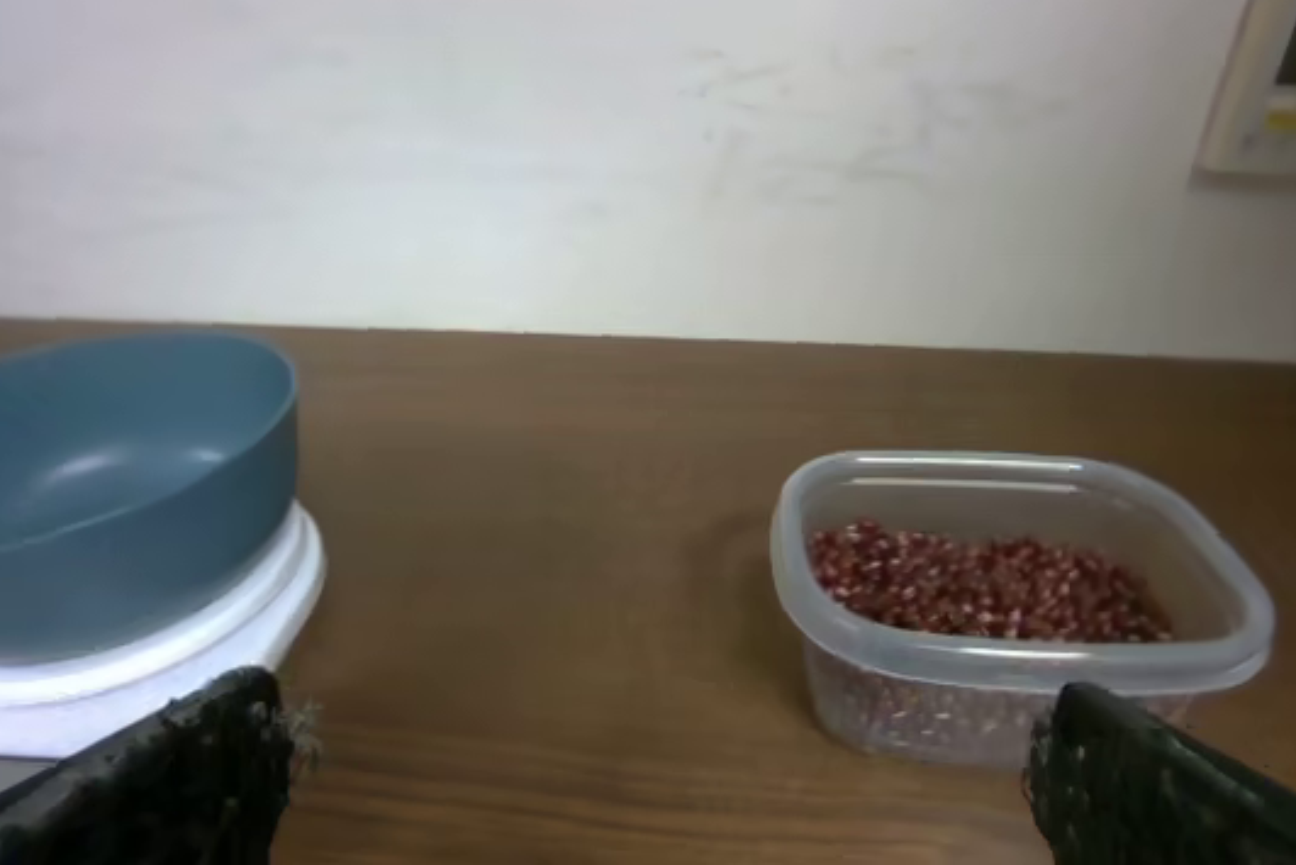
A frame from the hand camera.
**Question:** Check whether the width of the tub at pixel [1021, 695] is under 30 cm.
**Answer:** Yes.

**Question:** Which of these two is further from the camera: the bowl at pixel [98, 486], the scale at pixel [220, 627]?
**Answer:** The bowl.

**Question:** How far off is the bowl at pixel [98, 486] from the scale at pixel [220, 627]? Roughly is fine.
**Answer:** Roughly 12 cm.

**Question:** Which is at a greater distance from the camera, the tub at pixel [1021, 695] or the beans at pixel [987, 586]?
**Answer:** The beans.

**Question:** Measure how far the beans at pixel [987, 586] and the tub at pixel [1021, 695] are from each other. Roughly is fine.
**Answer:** Roughly 7 cm.

